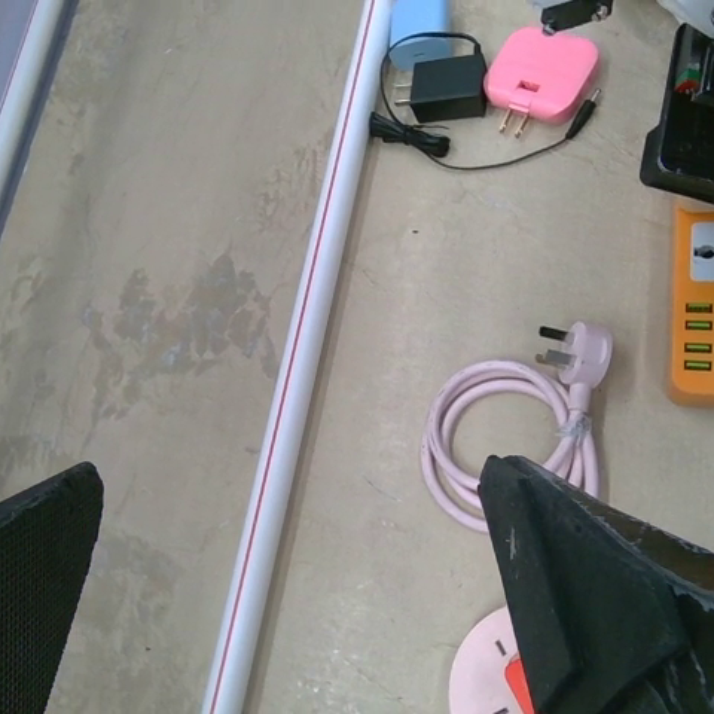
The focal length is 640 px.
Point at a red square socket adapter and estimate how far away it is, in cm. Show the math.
Pixel: (543, 66)
Edge pixels: (489, 66), (581, 97)
Apparent size = sqrt((581 - 489)**2 + (97 - 66)**2) = 97 px
True size ~ 6.7 cm
Distance = focal length * true size / apparent size = 640 * 6.7 / 97 = 44.2 cm
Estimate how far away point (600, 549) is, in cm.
9.8
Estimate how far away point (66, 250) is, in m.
0.576
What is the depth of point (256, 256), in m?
0.492
